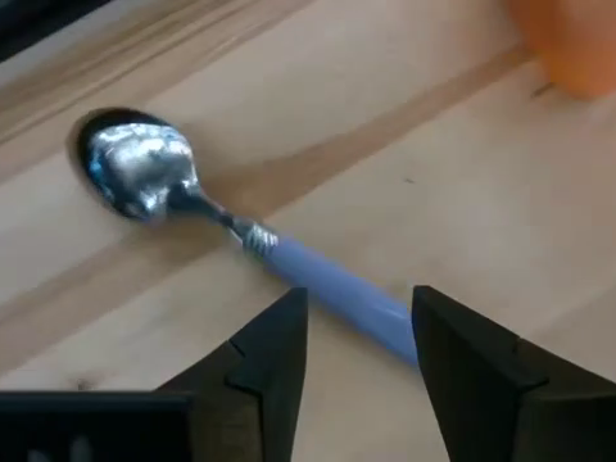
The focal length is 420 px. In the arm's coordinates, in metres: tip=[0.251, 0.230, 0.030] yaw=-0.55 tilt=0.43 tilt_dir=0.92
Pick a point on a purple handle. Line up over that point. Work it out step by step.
Purple handle: at (325, 282)
Spot straight below the gripper: (353, 298)
Error right in the image ~ -0.009 m
Error up in the image ~ 0.006 m
Image right, in the arm's axes = (cos(yaw), sin(yaw)) = (cos(-0.55), sin(-0.55)) = (0.853, -0.523)
Image up, in the arm's axes = (-sin(yaw), cos(yaw)) = (0.523, 0.853)
Move = error right * image right + error up * image up = -0.009 * (0.853, -0.523) + 0.006 * (0.523, 0.853) = (-0.005, 0.010) m
Goal = tip + move = (0.251, 0.230) + (-0.005, 0.010) = (0.246, 0.240) m
Distance to move = sqrt((-0.005)**2 + 0.010**2) = 0.011 m
Lined up before moving (within 0.02 m)? 0.011 < 0.02, so yes
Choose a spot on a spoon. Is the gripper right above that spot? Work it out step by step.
Spoon: at (139, 159)
Spot straight below the gripper: (353, 298)
Error right in the image ~ -0.070 m
Error up in the image ~ 0.046 m
Image right, in the arm's axes = (cos(yaw), sin(yaw)) = (cos(-0.55), sin(-0.55)) = (0.853, -0.523)
Image up, in the arm's axes = (-sin(yaw), cos(yaw)) = (0.523, 0.853)
Move = error right * image right + error up * image up = -0.070 * (0.853, -0.523) + 0.046 * (0.523, 0.853) = (-0.036, 0.076) m
Goal = tip + move = (0.251, 0.230) + (-0.036, 0.076) = (0.215, 0.306) m
Distance to move = sqrt((-0.036)**2 + 0.076**2) = 0.084 m
Lined up (within 0.02 m)? 0.084 >= 0.02, so no
